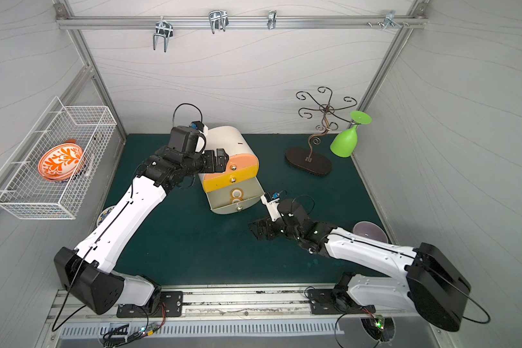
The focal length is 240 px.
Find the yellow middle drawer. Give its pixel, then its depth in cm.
(212, 183), 89.6 cm
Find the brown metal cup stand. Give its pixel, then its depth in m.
(309, 161), 1.114 m
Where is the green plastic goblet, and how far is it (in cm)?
(344, 145), 88.8 cm
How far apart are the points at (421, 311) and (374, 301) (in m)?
0.15
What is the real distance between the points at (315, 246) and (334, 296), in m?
0.21
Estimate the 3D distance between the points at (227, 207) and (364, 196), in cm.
61.5
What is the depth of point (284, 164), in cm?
114.5
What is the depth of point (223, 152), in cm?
66.1
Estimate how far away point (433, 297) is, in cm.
41.0
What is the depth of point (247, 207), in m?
0.94
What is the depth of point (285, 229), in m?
0.71
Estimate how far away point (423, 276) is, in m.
0.42
